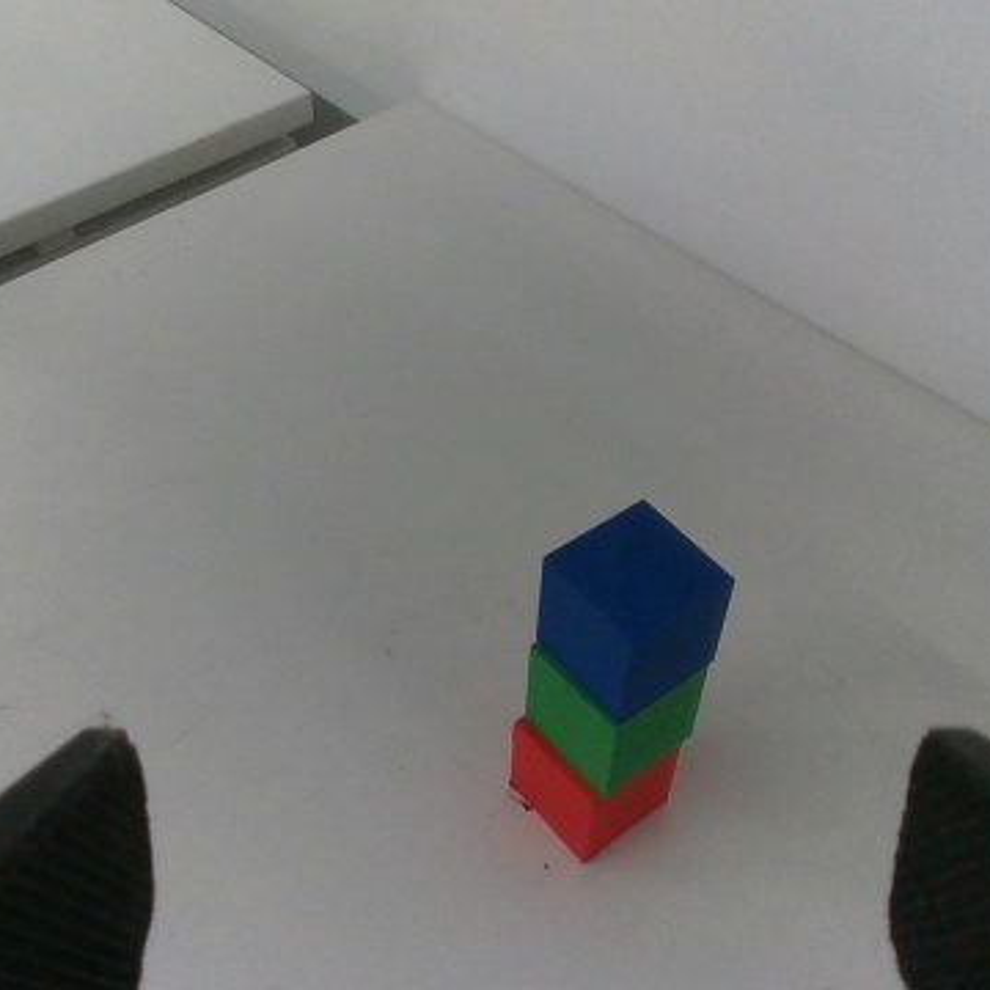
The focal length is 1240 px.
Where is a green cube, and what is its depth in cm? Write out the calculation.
Location: (606, 746)
Endpoints: (530, 714), (685, 737)
Span in pixels = √((685 - 530)² + (737 - 714)²) = 157 px
True span ≈ 6.2 cm
Depth = focal length · true span / span in pixels = 1240 · 6.2 / 157 = 49.0 cm
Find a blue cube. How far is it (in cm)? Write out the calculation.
Location: (636, 592)
Endpoints: (573, 541), (694, 673)
Span in pixels = √((694 - 573)² + (673 - 541)²) = 179 px
True span ≈ 6.8 cm
Depth = focal length · true span / span in pixels = 1240 · 6.8 / 179 = 47.1 cm
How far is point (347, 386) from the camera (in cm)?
71.9
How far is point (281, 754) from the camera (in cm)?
56.5
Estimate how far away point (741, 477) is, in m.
0.678
